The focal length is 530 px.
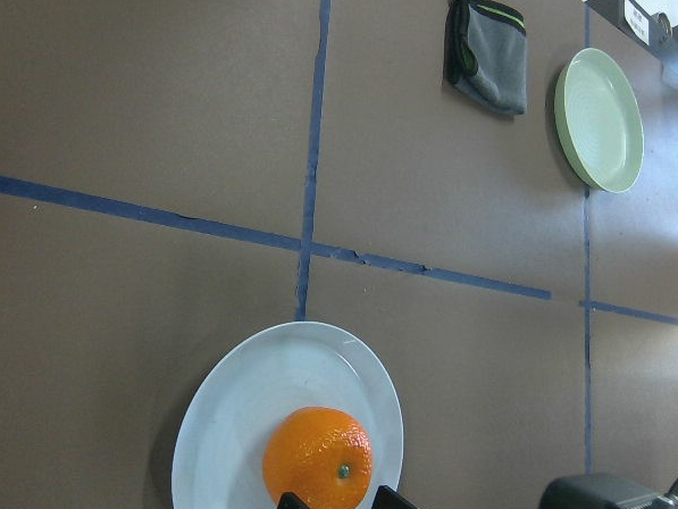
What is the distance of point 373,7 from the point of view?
489mm

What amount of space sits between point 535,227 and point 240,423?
0.40m

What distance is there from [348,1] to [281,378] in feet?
1.09

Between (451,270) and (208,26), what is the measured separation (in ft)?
0.99

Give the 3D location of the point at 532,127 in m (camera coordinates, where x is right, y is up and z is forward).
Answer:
(0.224, 0.147, 0.615)

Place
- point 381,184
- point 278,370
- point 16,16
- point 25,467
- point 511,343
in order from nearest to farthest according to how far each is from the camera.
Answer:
1. point 25,467
2. point 16,16
3. point 278,370
4. point 381,184
5. point 511,343

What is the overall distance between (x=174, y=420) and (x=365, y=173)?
25.1cm

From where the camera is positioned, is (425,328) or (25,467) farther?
(425,328)

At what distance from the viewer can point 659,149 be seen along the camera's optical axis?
803 mm

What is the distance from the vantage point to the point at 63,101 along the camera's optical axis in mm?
328

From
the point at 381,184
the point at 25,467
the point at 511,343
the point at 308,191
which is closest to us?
the point at 25,467

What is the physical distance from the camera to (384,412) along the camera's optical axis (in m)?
0.43

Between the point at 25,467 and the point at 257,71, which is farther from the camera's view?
the point at 257,71

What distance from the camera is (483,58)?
0.55m

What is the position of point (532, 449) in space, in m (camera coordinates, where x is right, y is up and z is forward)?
(0.202, -0.204, 0.555)

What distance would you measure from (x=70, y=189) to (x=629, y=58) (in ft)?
2.58

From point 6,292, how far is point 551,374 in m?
0.53

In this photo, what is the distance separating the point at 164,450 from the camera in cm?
34.2

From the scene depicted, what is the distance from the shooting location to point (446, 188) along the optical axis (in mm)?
521

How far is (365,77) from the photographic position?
47.4cm

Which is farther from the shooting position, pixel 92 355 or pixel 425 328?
pixel 425 328

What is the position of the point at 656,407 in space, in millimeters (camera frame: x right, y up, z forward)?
(431, -207, 716)

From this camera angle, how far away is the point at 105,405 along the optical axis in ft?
1.07
